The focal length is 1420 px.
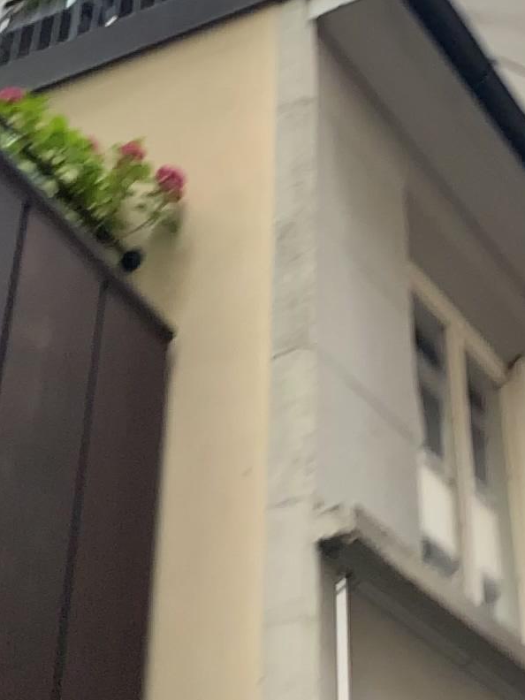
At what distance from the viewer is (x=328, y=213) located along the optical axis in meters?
4.84

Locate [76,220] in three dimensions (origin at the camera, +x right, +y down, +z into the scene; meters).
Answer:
(-0.61, -0.43, 4.73)

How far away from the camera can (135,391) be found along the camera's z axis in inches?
177

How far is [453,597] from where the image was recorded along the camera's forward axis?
4668 millimetres

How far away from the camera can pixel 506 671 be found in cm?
493

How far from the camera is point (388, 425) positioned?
486 centimetres

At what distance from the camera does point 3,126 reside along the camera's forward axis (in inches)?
183

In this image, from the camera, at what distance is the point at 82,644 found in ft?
12.8

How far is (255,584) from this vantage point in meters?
4.08

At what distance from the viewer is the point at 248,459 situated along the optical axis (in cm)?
432
